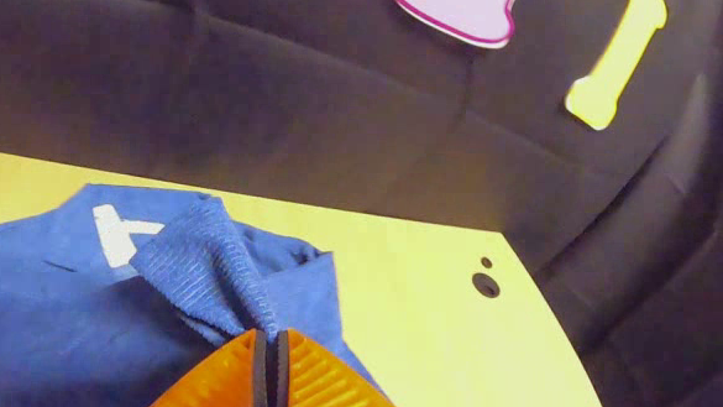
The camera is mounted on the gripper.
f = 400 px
### How far away does the spot at column 588, row 77 sit from the point where this was shot?
a) 19 in
b) 12 in
a)

### What is the true 3D distance from the spot at column 33, row 128 to the spot at column 207, row 228?
a) 14 in
b) 29 in
a)

### Could you figure out which of the spot at column 207, row 228 and the spot at column 335, row 182 is farther away?
a) the spot at column 207, row 228
b) the spot at column 335, row 182
b)

### Does the spot at column 540, row 256 appear deeper in the image than the spot at column 323, row 313?
a) Yes
b) No
a)

### Work out how far the spot at column 99, row 140 is from the camera's viewpoint.
a) 8 in
b) 15 in
b)

### Report the depth value at the spot at column 33, row 128.
a) 13 in
b) 9 in
c) 7 in
a)

